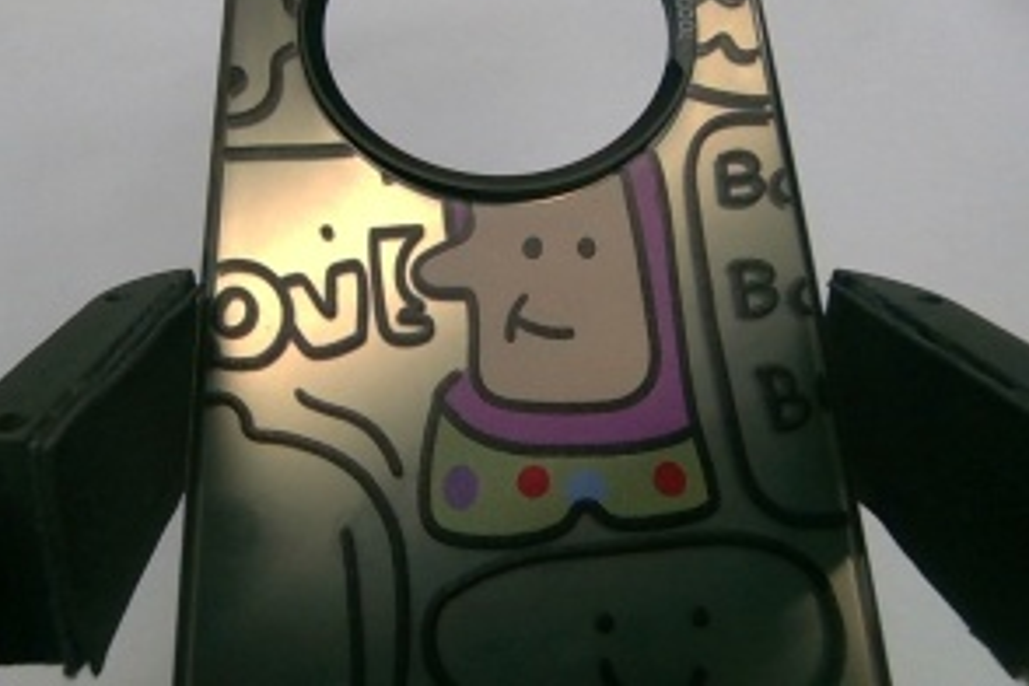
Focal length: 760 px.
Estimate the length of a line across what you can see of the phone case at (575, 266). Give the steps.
Actual size ≈ 7.0 cm
Edges: (208, 266), (810, 266)
Size in pixels = 810 − 208 = 602 px
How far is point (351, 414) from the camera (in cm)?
8.1
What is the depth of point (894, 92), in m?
0.268
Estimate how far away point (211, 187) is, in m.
0.091
